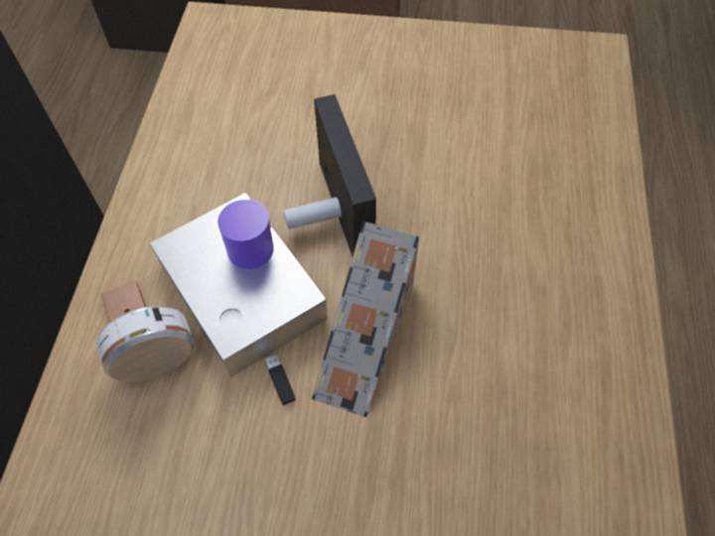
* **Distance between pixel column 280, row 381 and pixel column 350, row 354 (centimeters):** 7.4 cm
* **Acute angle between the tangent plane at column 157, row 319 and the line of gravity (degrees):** 60 degrees
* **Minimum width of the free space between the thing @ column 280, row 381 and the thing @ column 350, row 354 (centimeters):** 1.5 cm
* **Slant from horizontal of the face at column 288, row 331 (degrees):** 90 degrees
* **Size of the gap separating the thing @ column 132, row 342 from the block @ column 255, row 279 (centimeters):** 0.9 cm
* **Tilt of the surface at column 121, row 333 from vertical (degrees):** 74 degrees
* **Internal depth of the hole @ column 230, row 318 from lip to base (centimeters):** 0.4 cm
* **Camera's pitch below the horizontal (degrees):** 59 degrees
